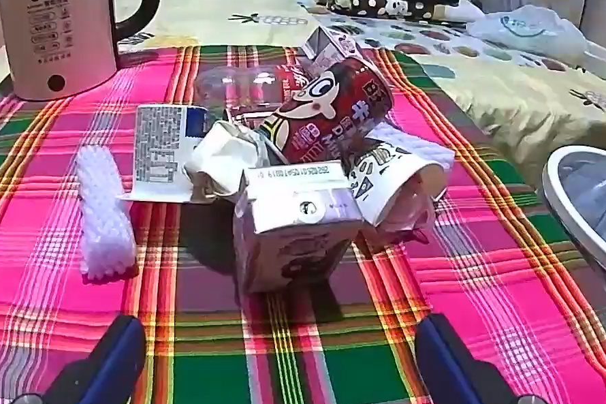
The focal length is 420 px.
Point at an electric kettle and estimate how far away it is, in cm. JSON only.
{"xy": [56, 9], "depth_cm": 36.0}
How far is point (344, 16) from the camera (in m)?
1.071
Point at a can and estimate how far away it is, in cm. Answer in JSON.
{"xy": [325, 117], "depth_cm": 24.8}
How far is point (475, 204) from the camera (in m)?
0.306
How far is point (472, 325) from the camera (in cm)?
21.5
